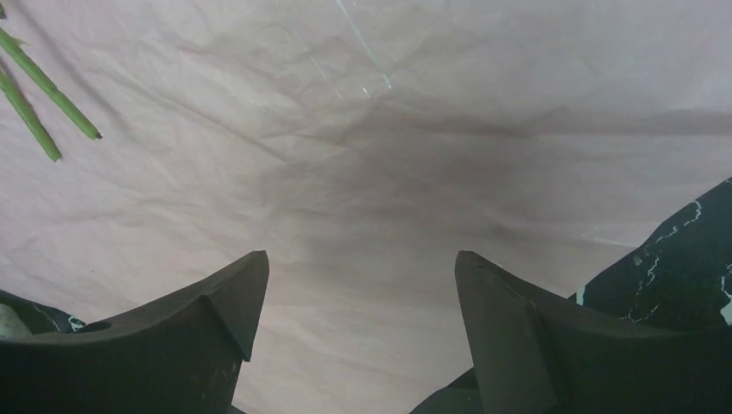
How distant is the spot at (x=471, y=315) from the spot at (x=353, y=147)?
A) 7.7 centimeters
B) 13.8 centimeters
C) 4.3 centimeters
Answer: A
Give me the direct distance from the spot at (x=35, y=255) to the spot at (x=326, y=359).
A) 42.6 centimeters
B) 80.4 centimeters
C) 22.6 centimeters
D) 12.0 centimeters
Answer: C
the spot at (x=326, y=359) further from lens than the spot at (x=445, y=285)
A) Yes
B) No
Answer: A
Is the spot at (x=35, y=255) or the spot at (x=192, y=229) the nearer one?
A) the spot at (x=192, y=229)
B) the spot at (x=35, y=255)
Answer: A
